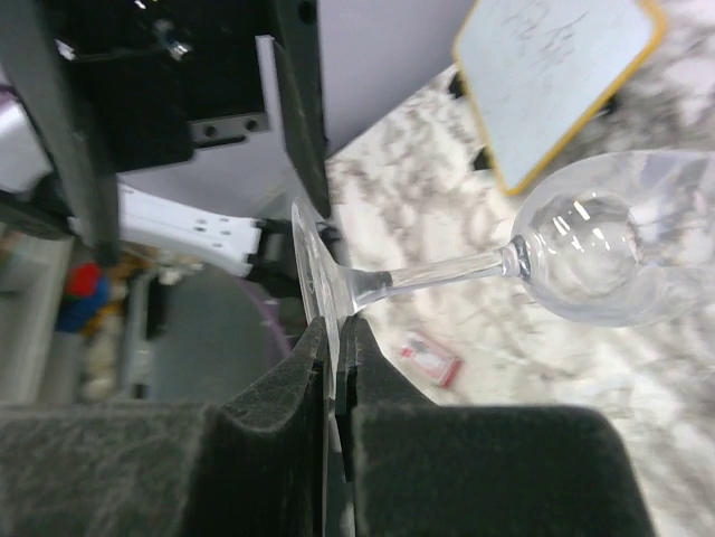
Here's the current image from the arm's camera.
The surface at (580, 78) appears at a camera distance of 409 mm.
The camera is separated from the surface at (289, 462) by 48 mm.
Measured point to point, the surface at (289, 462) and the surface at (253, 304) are 713 mm apart.
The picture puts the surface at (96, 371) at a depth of 2188 mm.
